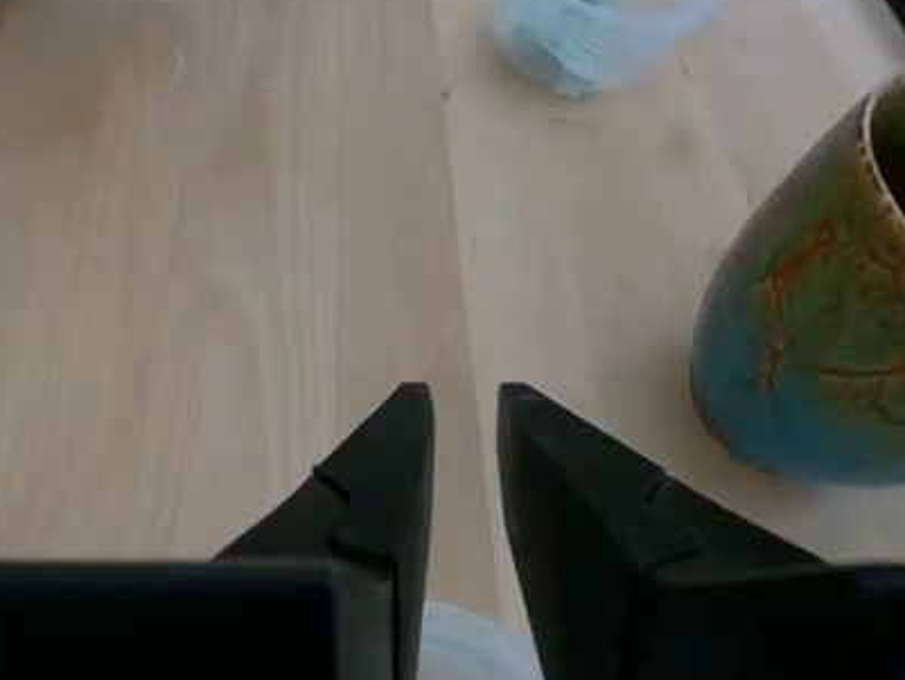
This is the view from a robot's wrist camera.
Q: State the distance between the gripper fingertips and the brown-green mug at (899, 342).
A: 0.127 meters
